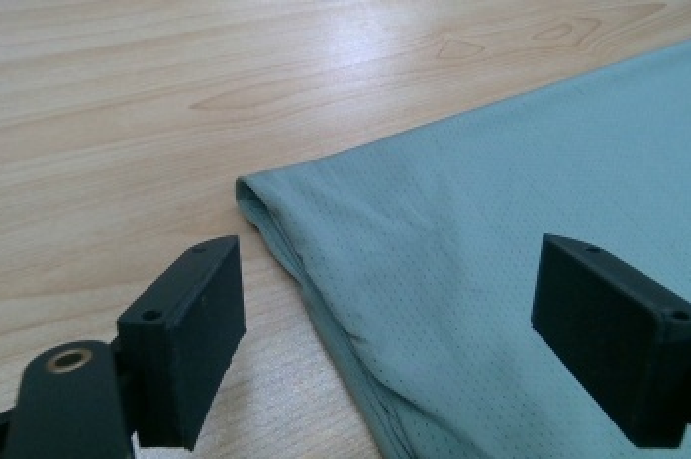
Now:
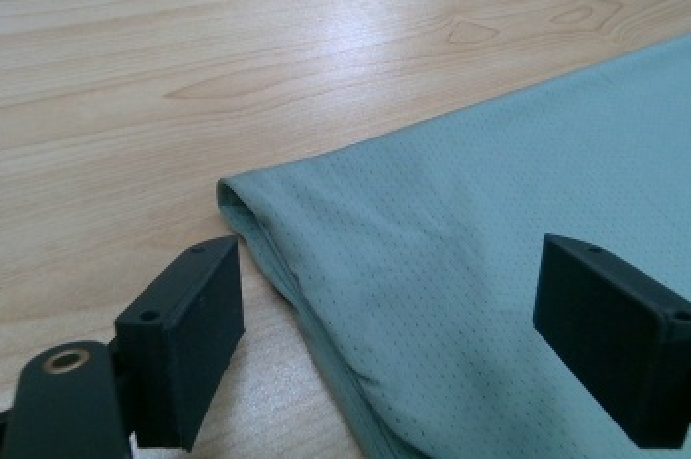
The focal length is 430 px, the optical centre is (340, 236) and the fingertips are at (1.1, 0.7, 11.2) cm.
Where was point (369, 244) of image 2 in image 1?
[362, 232]
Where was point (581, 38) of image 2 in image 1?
[560, 54]
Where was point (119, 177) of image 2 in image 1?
[153, 175]
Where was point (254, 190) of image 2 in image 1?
[266, 187]
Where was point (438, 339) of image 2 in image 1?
[418, 311]
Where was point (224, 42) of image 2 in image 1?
[240, 59]
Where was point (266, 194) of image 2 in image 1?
[276, 190]
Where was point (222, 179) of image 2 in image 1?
[240, 177]
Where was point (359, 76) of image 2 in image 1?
[357, 89]
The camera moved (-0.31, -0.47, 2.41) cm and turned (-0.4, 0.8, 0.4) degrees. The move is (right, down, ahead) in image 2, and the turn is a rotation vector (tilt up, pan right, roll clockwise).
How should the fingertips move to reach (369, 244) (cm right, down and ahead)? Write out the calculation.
Match in image 1: (362, 232)
Lens distortion: small
With the camera's turn undone = (362, 232) rotated by (0.4, -0.8, -0.4) degrees = (356, 229)
Disparity in y = 229 − 244 = -15 px
Pixels from centre = 229 − 236 = -7 px
Depth = (focal length × move down − pixels from centre × move ahead) / disparity = (430 × (-0.47) − (-7) × 2.41) / (-15) = (-202.1 − (-16.87)) / (-15) = -185.23 / (-15) = 12.3 cm
Right of the camera = (x − centre x) × depth / focal length = (369 − 340) × 12.3 / 430 = 0.8 cm
Down from the camera = (y − centre y) × depth / focal length = (244 − 236) × 12.3 / 430 = 0.2 cm
From the fingertips = (right, down, depth) − fingertips = (0.8, 0.2, 12.3) − (1.1, 0.7, 11.2) = (-0.3, -0.5, 1.1) cm
Would closing now pinch that exact spot? maybe
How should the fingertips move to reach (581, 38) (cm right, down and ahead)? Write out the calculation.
Match in image 1: (560, 54)
Lens distortion: small
With the camera's turn undone = (560, 54) rotated by (0.4, -0.8, -0.4) degrees = (552, 50)
Disparity in x = 552 − 581 = -29 px
Pixels from centre = 552 − 340 = 212 px
Depth = (focal length × move right − pixels from centre × move ahead) / disparity = (430 × (-0.31) − 212 × 2.41) / (-29) = (-133.3 − 510.92) / (-29) = -644.22 / (-29) = 22.2 cm
Right of the camera = (x − centre x) × depth / focal length = (581 − 340) × 22.2 / 430 = 12.4 cm
Down from the camera = (y − centre y) × depth / focal length = (38 − 236) × 22.2 / 430 = -10.2 cm
From the fingertips = (right, down, depth) − fingertips = (12.4, -10.2, 22.2) − (1.1, 0.7, 11.2) = (11.3, -10.9, 11.0) cm
Would closing now pinch that exact spot? no
